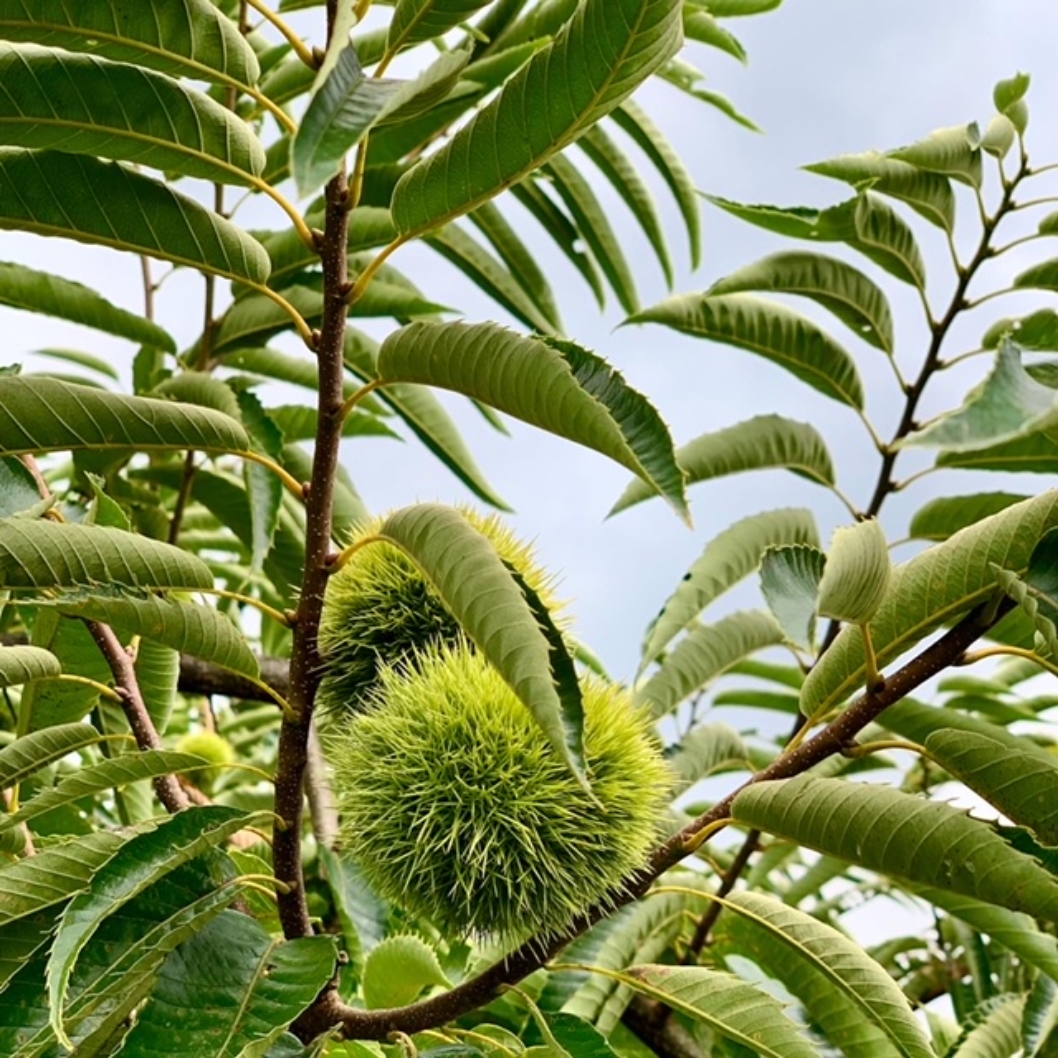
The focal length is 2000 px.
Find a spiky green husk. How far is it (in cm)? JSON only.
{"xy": [493, 800], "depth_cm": 52.4}
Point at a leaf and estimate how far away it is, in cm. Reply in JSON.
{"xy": [541, 392], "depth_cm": 43.6}
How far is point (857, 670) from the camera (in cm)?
50.9
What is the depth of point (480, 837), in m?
0.519
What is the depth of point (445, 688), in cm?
53.5
